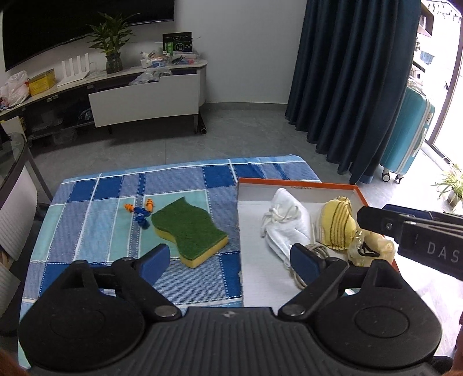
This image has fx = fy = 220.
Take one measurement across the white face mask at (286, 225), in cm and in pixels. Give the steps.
Real span ≈ 8.1 cm
Edge pixels: (267, 246), (304, 207)
Span in pixels = √((304 - 267)² + (246 - 207)²) = 54 px
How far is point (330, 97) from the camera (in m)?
1.145
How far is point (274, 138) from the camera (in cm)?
140.8
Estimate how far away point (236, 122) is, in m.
1.532
